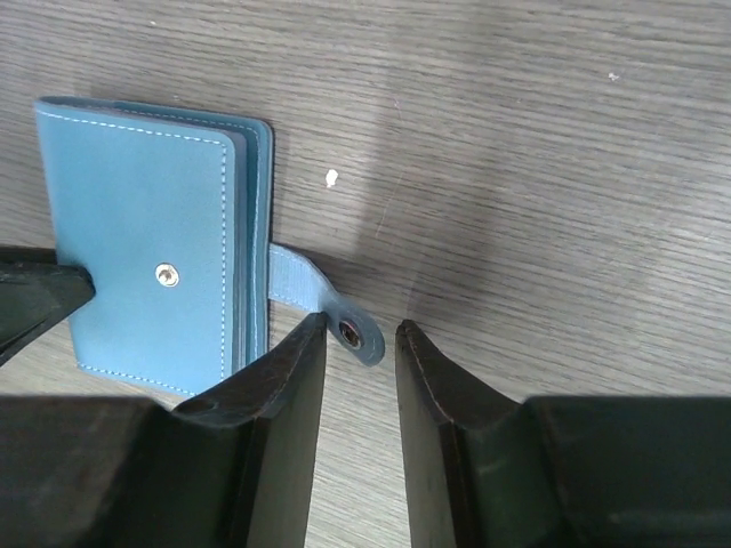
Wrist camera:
<question>Say how far point (454, 246) is from point (3, 190).
[A] 334 mm
[B] 571 mm
[C] 196 mm</question>
<answer>[C] 196 mm</answer>
<question>Compute the depth of point (460, 162) in camera coordinates.
[A] 129 mm
[B] 59 mm
[C] 27 mm</question>
<answer>[A] 129 mm</answer>
<question>point (581, 372) further than 300 mm from cam
[A] Yes
[B] No</question>
<answer>[B] No</answer>
<question>Compared with point (3, 190), is point (588, 340) farther from the camera?
[A] No
[B] Yes</question>
<answer>[A] No</answer>
<question>how far away is point (178, 280) from point (581, 372)
[A] 45 mm
[B] 136 mm
[C] 78 mm</question>
<answer>[B] 136 mm</answer>
<question>Is point (454, 246) in excess of 100 mm from the lens?
[A] No
[B] Yes</question>
<answer>[B] Yes</answer>
<question>Judging from the image, how far is point (118, 49) from point (460, 162)?
[A] 221 mm
[B] 124 mm</question>
<answer>[B] 124 mm</answer>
<question>How far back from the lens is point (118, 49)?
[A] 152 mm
[B] 47 mm
[C] 273 mm
[D] 85 mm</question>
<answer>[A] 152 mm</answer>
